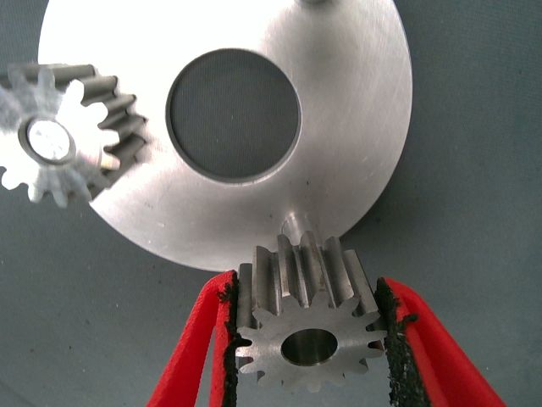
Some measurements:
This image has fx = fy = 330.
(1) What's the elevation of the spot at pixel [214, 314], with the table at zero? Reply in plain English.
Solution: Its height is 7.0 centimetres.
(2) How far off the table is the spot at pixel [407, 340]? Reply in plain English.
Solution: It's 8.1 centimetres up.
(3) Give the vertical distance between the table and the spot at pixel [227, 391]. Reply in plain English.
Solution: It's 8.6 centimetres up.
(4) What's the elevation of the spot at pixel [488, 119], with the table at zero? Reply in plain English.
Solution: Its height is 0.0 centimetres.
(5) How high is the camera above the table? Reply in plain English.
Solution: It's 13.1 centimetres up.
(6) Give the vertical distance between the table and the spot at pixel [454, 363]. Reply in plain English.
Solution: It's 8.9 centimetres up.
